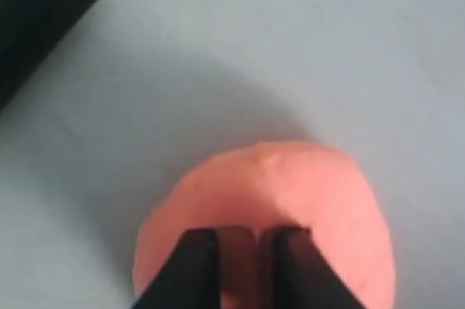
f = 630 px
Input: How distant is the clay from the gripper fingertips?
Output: around 17 mm
